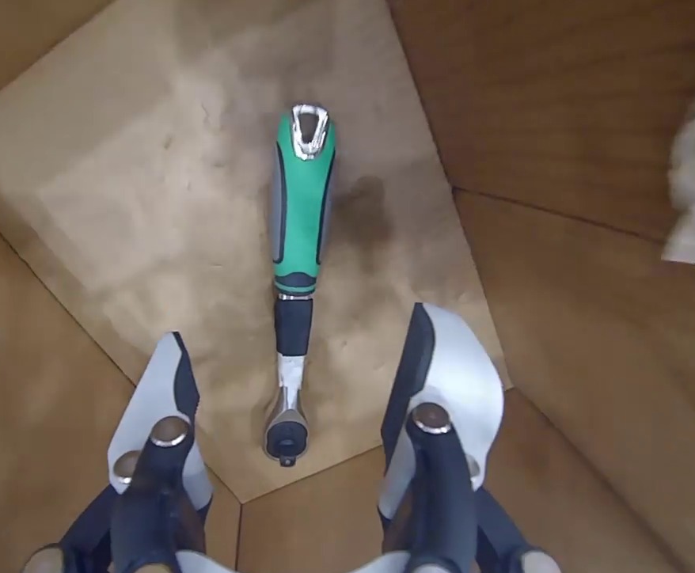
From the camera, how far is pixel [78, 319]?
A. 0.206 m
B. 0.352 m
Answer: A
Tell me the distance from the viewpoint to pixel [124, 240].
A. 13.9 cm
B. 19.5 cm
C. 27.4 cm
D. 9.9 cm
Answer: B
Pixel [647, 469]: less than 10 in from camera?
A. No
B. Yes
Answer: B
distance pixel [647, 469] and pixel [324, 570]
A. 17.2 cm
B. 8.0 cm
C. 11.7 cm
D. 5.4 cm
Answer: A
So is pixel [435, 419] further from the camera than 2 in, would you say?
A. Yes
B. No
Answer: A
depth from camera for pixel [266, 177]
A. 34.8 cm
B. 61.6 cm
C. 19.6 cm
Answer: C
